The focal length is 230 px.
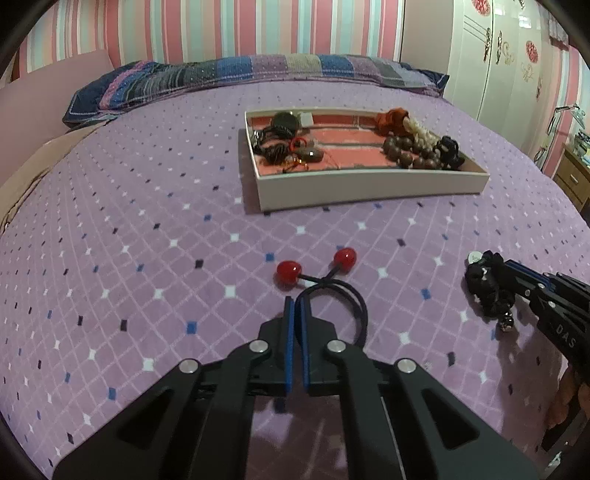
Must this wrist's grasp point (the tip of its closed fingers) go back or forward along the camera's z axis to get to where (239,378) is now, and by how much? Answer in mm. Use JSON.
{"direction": "back", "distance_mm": 73}

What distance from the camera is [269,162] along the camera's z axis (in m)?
0.258

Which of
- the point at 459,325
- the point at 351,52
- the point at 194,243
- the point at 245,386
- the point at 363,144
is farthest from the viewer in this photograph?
the point at 351,52

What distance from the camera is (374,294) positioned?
0.470ft

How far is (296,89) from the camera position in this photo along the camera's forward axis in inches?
25.71

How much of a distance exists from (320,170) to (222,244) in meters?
0.148

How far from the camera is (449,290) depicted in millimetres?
141

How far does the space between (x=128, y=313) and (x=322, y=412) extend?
0.460 feet

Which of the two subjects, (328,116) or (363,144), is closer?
(363,144)

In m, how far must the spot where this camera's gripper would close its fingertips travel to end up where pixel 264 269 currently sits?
0.037

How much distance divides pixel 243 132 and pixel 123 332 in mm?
345

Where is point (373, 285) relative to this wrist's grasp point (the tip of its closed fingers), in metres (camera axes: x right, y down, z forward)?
(0.054, -0.005, 0.018)

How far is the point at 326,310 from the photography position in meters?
0.136

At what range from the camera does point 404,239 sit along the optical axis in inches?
7.03

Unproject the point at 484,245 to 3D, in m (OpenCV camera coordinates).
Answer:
(0.196, 0.003, 0.176)

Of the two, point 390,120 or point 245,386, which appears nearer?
point 245,386

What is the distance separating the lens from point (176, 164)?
10.92 inches

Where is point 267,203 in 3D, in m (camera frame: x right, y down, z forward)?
(-0.024, -0.034, 0.194)

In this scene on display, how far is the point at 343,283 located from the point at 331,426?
0.289ft

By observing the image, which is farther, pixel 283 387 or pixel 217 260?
pixel 217 260

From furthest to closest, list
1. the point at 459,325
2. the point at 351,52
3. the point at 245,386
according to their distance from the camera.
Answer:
the point at 351,52, the point at 459,325, the point at 245,386

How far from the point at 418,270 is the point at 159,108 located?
0.923 metres

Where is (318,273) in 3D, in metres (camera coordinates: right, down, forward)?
(0.016, 0.022, 0.155)

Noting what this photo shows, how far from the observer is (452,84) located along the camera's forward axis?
902 mm

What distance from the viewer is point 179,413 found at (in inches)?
1.60

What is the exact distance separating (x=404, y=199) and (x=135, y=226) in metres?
0.279

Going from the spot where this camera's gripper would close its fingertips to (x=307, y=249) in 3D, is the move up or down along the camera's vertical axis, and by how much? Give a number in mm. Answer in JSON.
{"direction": "up", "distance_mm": 29}
